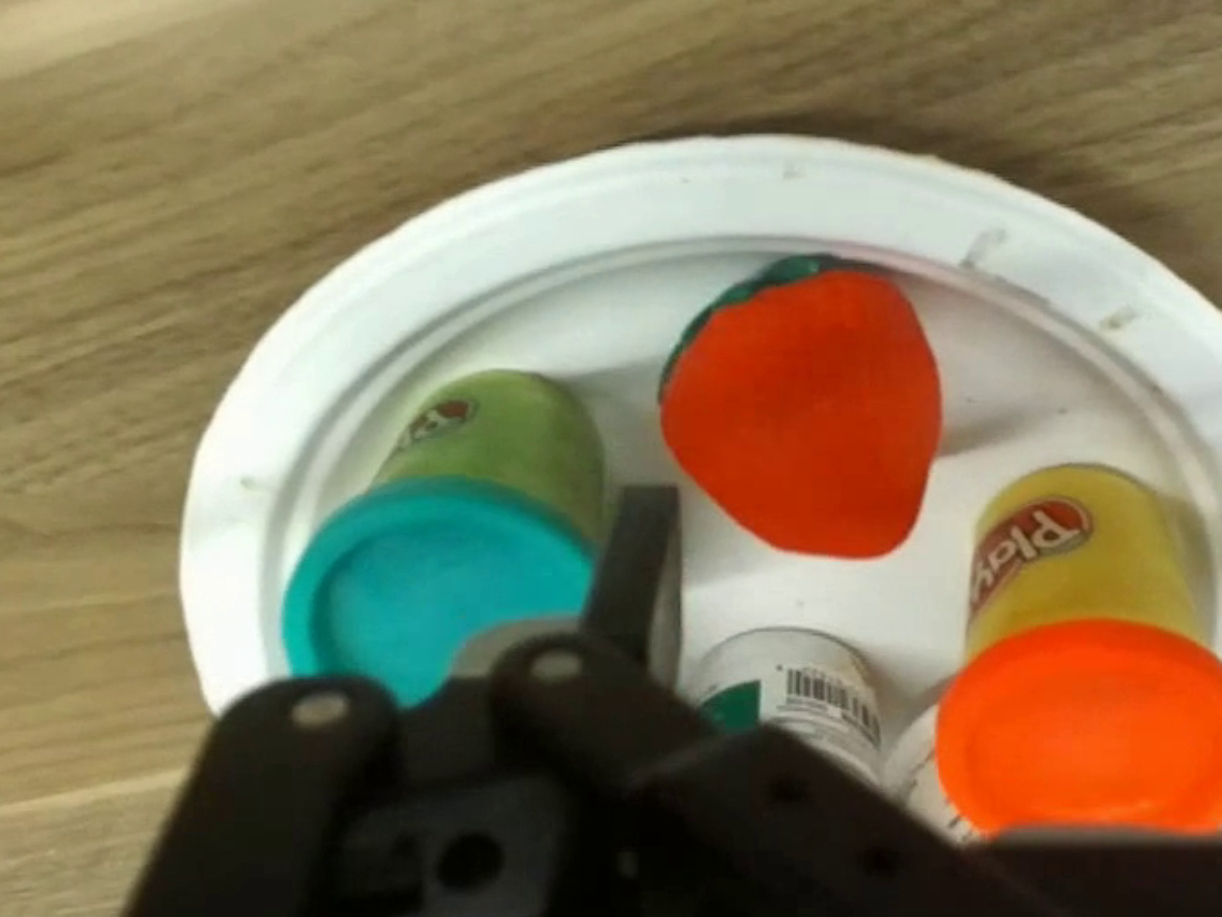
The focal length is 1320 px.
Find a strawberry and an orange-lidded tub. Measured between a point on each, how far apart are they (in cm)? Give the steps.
Strawberry: at (802, 407), depth ≈ 19.9 cm
Orange-lidded tub: at (1100, 724), depth ≈ 21.3 cm
Offset across the image ≈ 7.1 cm
Depth offset = 21.3 - 19.9 = 1.4 cm
Total distance = √(offset across the image² + depth offset²) = √(7.1² + 1.4²) = 7.2 cm
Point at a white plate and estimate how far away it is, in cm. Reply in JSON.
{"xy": [766, 172], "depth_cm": 20.0}
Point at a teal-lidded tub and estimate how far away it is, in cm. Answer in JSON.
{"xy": [423, 580], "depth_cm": 19.8}
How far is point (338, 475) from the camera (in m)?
0.241
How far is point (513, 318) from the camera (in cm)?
22.8
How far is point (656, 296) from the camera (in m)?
0.229
